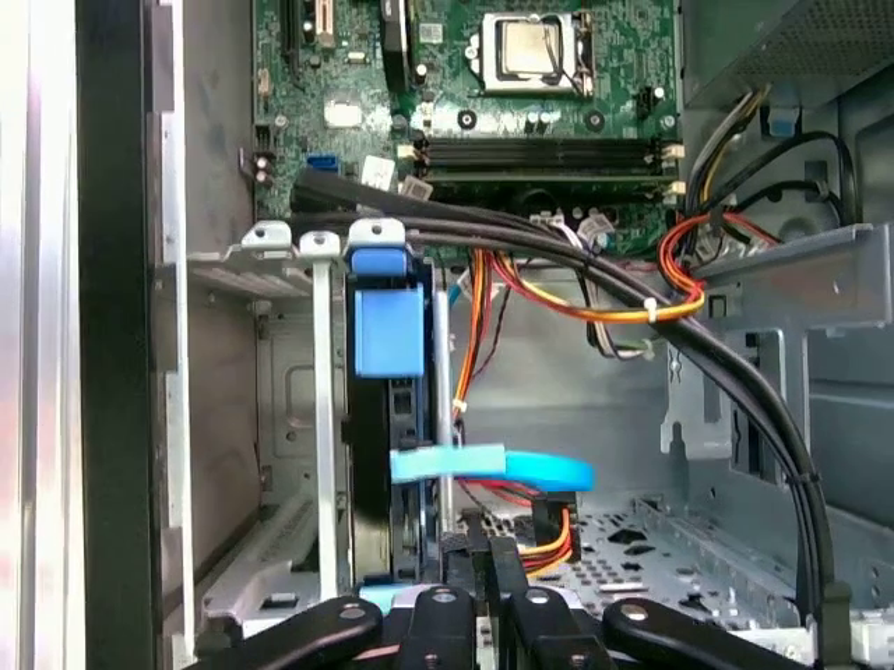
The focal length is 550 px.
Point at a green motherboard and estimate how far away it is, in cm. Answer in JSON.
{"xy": [327, 108], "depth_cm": 31.2}
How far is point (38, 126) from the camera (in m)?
0.321
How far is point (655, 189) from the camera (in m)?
0.301
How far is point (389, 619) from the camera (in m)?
0.109
